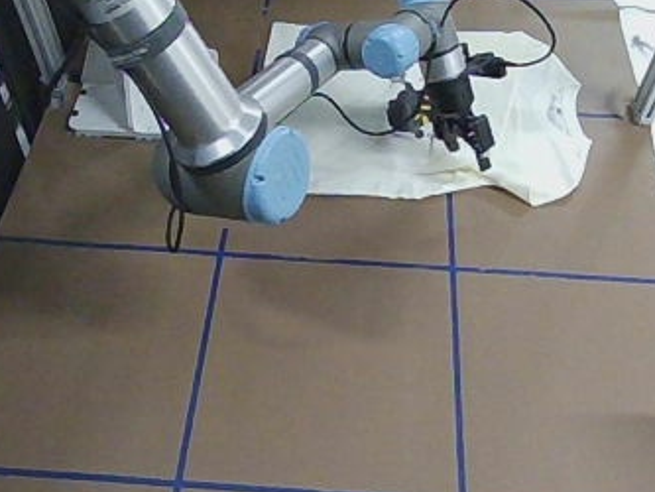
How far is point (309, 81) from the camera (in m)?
1.107
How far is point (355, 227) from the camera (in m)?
1.288
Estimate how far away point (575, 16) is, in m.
1.632
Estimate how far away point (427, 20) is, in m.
1.122
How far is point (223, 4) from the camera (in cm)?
165.8
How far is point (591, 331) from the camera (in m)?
1.167
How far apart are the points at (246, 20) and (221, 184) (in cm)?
93.5
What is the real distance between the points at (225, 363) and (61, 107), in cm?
68.2
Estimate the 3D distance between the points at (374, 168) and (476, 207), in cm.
20.4
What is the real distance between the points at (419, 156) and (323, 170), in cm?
18.7
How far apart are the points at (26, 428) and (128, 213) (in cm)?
42.1
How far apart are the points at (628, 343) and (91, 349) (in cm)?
85.0
